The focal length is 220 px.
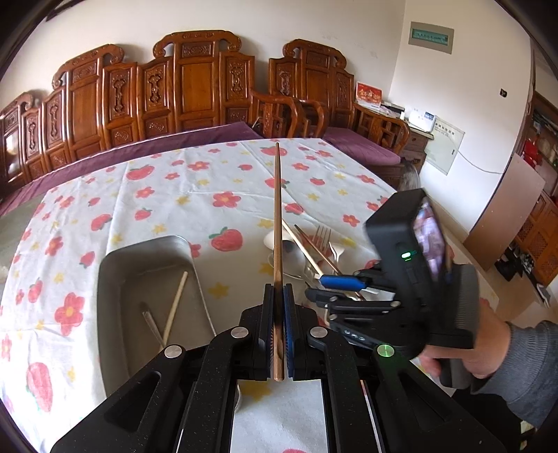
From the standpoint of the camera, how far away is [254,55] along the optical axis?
3.216ft

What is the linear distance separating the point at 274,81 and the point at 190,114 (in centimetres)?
56.7

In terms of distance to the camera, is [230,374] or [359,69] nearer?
[230,374]

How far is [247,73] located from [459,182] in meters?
1.753

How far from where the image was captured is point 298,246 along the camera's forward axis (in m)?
0.304

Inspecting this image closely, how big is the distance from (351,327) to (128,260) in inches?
10.35

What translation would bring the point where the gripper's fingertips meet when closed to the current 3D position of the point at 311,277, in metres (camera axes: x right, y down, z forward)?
(0.044, 0.019, 0.154)

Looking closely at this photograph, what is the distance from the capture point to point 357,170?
587mm

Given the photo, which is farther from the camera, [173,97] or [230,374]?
[173,97]

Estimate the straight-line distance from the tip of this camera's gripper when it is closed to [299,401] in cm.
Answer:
14.0

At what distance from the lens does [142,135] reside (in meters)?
0.937

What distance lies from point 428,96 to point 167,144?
6.585 ft

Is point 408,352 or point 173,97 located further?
point 173,97

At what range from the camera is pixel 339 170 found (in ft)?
1.845

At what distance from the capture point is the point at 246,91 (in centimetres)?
106.8

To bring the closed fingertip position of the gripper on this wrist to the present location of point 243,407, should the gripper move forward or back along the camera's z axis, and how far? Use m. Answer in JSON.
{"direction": "forward", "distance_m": 0.029}

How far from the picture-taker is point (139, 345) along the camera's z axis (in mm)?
183

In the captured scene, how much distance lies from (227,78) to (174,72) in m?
0.323

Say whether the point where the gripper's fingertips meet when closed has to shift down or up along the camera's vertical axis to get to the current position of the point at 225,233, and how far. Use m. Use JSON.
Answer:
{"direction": "up", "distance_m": 0.041}

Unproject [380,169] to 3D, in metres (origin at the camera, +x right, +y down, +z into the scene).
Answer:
(0.568, -0.380, 1.064)

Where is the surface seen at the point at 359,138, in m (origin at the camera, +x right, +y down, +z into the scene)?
(0.521, -0.637, 1.214)

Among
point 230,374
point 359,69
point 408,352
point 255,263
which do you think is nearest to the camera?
point 230,374

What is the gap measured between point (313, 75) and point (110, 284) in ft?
5.194

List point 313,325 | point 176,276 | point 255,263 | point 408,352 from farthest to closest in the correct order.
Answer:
point 255,263 → point 176,276 → point 408,352 → point 313,325

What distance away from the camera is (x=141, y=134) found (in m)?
0.928

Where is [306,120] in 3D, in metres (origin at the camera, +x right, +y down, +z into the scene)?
(0.131, -0.554, 0.906)

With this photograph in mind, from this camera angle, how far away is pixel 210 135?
3.168ft
